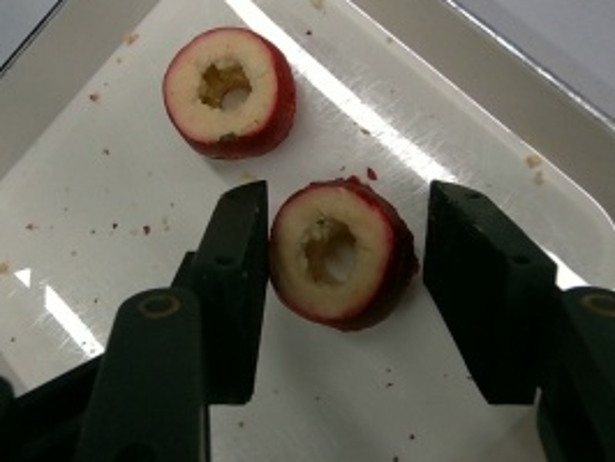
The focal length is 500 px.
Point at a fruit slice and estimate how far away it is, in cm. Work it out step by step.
Location: (227, 82)
Edge pixels: (228, 28), (228, 158)
Apparent size = 158 - 28 = 130 px
True size ≈ 2.8 cm
Depth = focal length · true size / apparent size = 500 · 2.8 / 130 = 10.8 cm
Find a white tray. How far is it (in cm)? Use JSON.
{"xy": [45, 215], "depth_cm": 13.5}
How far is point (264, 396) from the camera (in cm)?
11.7
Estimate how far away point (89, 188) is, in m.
0.133
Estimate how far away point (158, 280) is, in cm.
12.6
